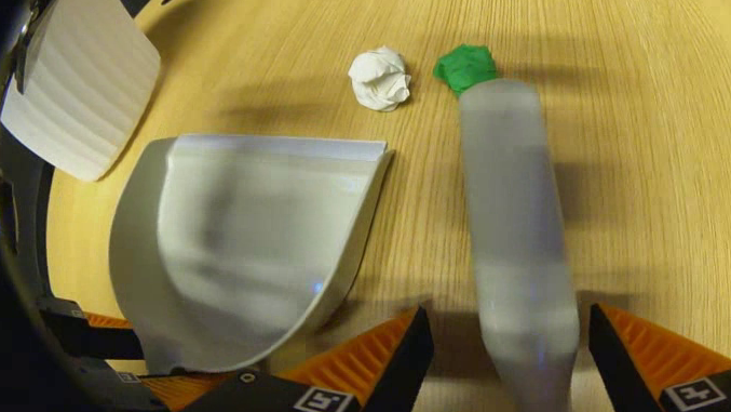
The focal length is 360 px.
Tell me the distance from the viewpoint to the wooden desk at (722,143).
Options: 9.5 inches | 4.6 inches | 2.2 inches | 1.1 inches
-> 4.6 inches
Between the point at (252,41) and the white paper ball at (379,78), what's closest to the camera?
Options: the point at (252,41) | the white paper ball at (379,78)
-> the white paper ball at (379,78)
As seen in the photo, which lies farther from the camera: the dustpan at (237,241) or the green ball at (465,67)?
Options: the dustpan | the green ball
-> the dustpan
Estimate depth: the point at (717,142).
Options: 4.7 inches | 9.1 inches | 2.4 inches
-> 4.7 inches
How far back from the lens is the point at (257,280)?
Options: 4.3 inches | 1.3 inches | 7.9 inches | 2.4 inches
-> 7.9 inches
The point at (591,350) is how far from the camera?
Options: 3.1 inches | 11.4 inches | 4.7 inches | 7.3 inches
-> 4.7 inches
hey which is further back, the point at (514,4) or the point at (599,286)
Options: the point at (599,286) | the point at (514,4)
-> the point at (514,4)
